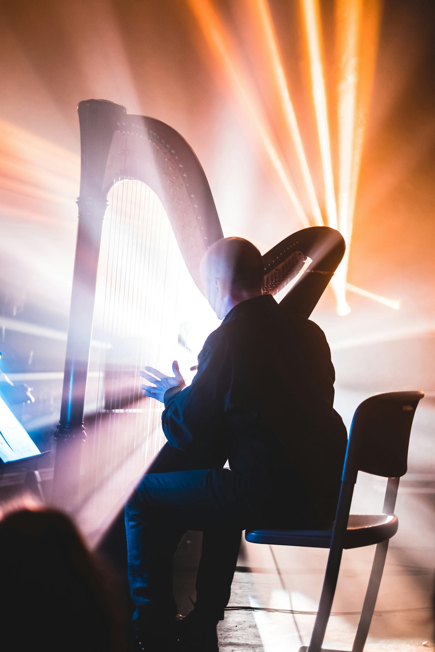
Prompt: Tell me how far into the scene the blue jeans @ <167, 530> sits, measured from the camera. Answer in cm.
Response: 151.4 centimeters

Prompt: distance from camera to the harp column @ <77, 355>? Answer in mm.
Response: 1629 millimeters

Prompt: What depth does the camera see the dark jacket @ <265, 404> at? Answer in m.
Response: 1.361 meters

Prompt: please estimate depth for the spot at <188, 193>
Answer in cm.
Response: 185.2 centimeters

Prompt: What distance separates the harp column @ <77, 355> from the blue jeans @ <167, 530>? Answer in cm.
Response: 64.7 centimeters

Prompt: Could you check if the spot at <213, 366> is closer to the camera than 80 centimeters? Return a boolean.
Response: false

